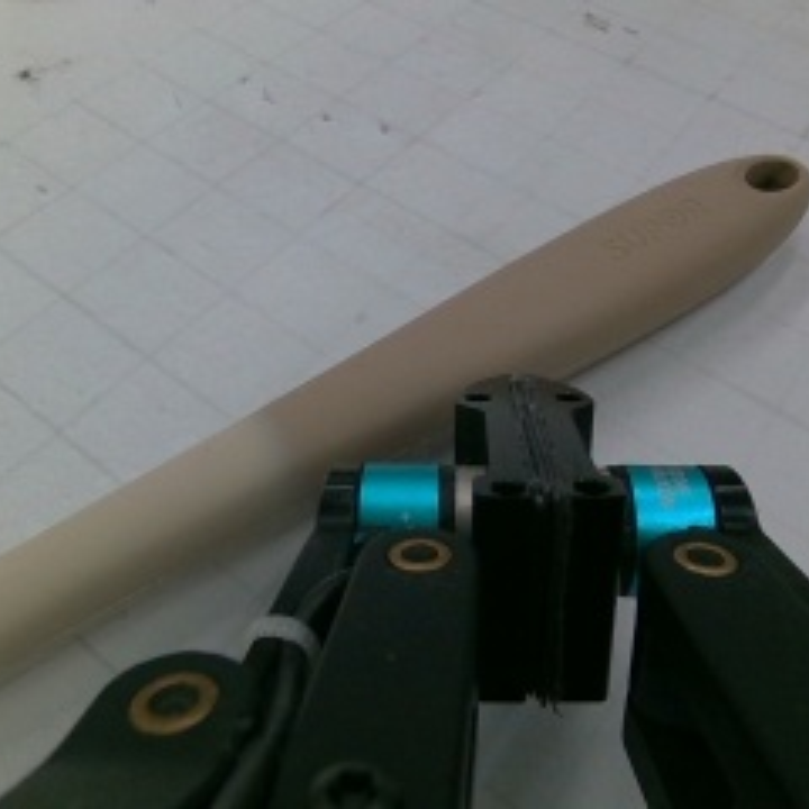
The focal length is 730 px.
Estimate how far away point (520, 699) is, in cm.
7.7
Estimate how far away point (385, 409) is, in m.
0.097
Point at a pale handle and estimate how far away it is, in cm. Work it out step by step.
Location: (571, 301)
Opposite edges: (236, 427), (284, 516)
Span in the image = √((284 − 236)² + (516 − 427)²) = 101 px
Actual span ≈ 1.4 cm
Depth = focal length × actual span / span in the image = 730 × 1.4 / 101 = 10.1 cm
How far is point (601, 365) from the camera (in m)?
0.135
